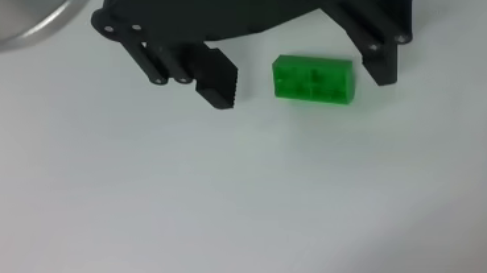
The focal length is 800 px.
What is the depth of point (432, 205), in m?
0.291
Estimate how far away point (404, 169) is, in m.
0.301
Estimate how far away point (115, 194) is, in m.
0.335
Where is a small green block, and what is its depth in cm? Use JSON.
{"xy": [314, 78], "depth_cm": 32.1}
